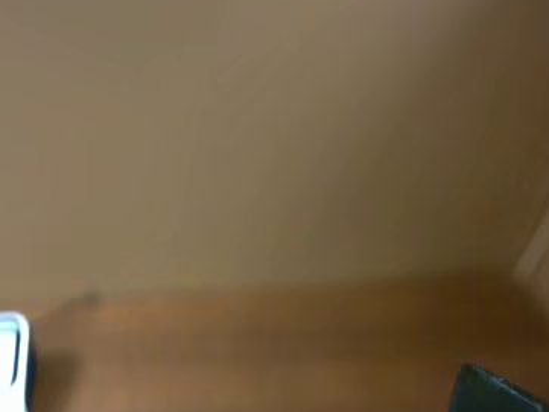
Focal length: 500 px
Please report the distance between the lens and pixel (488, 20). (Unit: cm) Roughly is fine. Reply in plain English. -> Seen from the camera, pixel (488, 20) lies at a depth of 54 centimetres.
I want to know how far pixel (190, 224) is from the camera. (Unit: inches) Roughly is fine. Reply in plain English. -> The distance from the camera to pixel (190, 224) is 26 inches.
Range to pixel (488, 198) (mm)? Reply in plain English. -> From where the picture was taken, pixel (488, 198) is about 720 millimetres away.
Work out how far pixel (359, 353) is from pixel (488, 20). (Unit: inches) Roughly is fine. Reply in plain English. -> The vector from pixel (359, 353) to pixel (488, 20) has a length of 17 inches.
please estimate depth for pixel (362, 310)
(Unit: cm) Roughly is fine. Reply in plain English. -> Pixel (362, 310) sits 74 centimetres from the camera.
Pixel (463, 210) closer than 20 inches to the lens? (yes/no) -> No.
